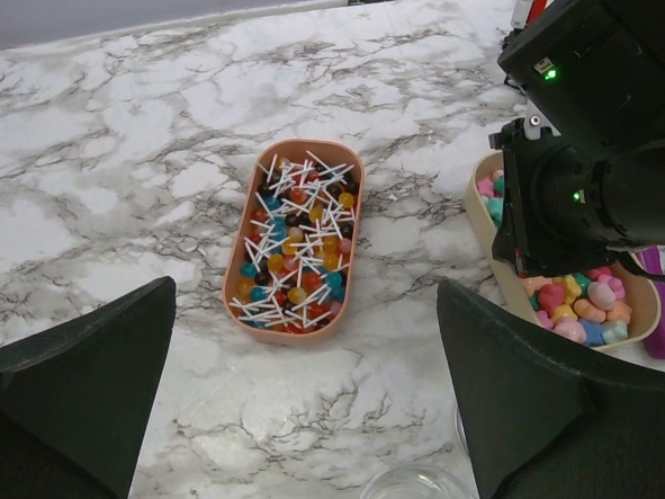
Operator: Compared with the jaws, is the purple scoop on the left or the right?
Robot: Right, I think.
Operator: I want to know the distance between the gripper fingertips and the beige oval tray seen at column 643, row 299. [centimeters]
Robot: Looks like 34.1 centimetres.
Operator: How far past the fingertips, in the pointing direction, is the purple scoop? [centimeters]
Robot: About 7.4 centimetres.
